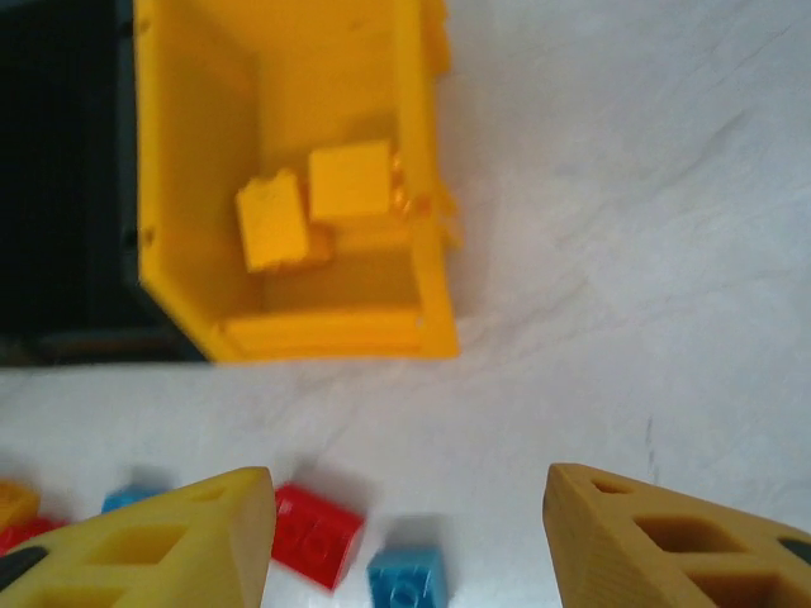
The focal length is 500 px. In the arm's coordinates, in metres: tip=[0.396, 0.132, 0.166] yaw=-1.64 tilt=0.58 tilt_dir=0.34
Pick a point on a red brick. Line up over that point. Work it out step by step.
Red brick: pixel (317, 535)
Where the gripper would land: (486, 400)
Gap right in the picture ≈ -0.081 m
Gap up in the picture ≈ -0.065 m
Picture right, in the arm's axes = (cos(yaw), sin(yaw)) = (cos(-1.64), sin(-1.64)) = (-0.069, -0.998)
Picture up, in the arm's axes = (-sin(yaw), cos(yaw)) = (0.998, -0.069)
Move = gap right · picture right + gap up · picture up = -0.081 · (-0.069, -0.998) + (-0.065) · (0.998, -0.069) = (-0.059, 0.085) m
Target = tip + move = (0.396, 0.132) + (-0.059, 0.085) = (0.337, 0.217) m
Distance to move = √((-0.059)² + 0.085²) = 0.103 m
Lined up to begin with (within 0.02 m)? 0.103 ≥ 0.02, so no
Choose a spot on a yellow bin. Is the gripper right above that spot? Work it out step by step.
Yellow bin: pixel (330, 332)
Where the gripper would land: (486, 400)
Gap right in the picture ≈ -0.065 m
Gap up in the picture ≈ 0.034 m
Picture right, in the arm's axes = (cos(yaw), sin(yaw)) = (cos(-1.64), sin(-1.64)) = (-0.069, -0.998)
Picture up, in the arm's axes = (-sin(yaw), cos(yaw)) = (0.998, -0.069)
Move = gap right · picture right + gap up · picture up = -0.065 · (-0.069, -0.998) + 0.034 · (0.998, -0.069) = (0.038, 0.063) m
Target = tip + move = (0.396, 0.132) + (0.038, 0.063) = (0.434, 0.195) m
Distance to move = √(0.038² + 0.063²) = 0.074 m
Lined up (within 0.02 m)? 0.074 ≥ 0.02, so no
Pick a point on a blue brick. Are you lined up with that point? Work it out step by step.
Blue brick: pixel (408, 580)
Where the gripper would land: (486, 400)
Gap right in the picture ≈ -0.036 m
Gap up in the picture ≈ -0.082 m
Picture right, in the arm's axes = (cos(yaw), sin(yaw)) = (cos(-1.64), sin(-1.64)) = (-0.069, -0.998)
Picture up, in the arm's axes = (-sin(yaw), cos(yaw)) = (0.998, -0.069)
Move = gap right · picture right + gap up · picture up = -0.036 · (-0.069, -0.998) + (-0.082) · (0.998, -0.069) = (-0.079, 0.042) m
Target = tip + move = (0.396, 0.132) + (-0.079, 0.042) = (0.317, 0.174) m
Distance to move = √((-0.079)² + 0.042²) = 0.089 m
Lined up (within 0.02 m)? 0.089 ≥ 0.02, so no
